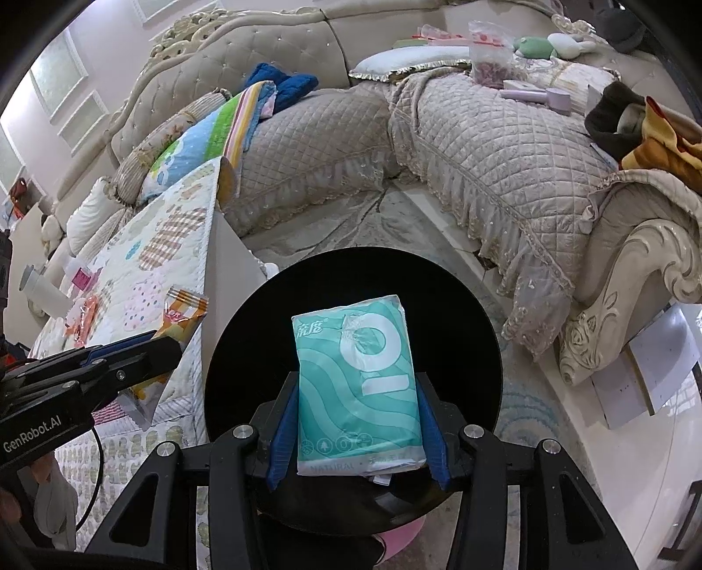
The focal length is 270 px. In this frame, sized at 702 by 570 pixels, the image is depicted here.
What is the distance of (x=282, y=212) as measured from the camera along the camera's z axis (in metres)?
1.028

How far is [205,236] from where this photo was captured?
0.272 metres

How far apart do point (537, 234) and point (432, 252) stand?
1.351 ft

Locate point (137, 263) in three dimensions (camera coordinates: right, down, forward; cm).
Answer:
(-31.0, -7.0, 29.5)

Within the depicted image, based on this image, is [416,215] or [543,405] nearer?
[543,405]

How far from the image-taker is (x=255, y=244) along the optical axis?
1.027 meters

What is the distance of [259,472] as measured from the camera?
63 millimetres

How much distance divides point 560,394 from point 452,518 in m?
0.372

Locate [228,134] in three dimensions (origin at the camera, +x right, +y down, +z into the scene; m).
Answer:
(-0.459, -0.652, 0.762)

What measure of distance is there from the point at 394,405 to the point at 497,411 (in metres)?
0.066

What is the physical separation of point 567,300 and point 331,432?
1.651ft

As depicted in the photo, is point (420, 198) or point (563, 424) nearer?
point (563, 424)

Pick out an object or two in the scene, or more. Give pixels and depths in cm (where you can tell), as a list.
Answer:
- red wrapper (86,316)
- white bottle (37,289)
- teal tissue pack (358,386): 10.0 cm

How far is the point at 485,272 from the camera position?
0.711m

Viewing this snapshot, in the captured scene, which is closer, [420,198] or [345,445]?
[345,445]

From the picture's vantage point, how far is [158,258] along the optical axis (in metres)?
0.275

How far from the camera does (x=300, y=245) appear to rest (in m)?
0.960

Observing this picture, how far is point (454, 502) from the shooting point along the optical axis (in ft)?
1.429
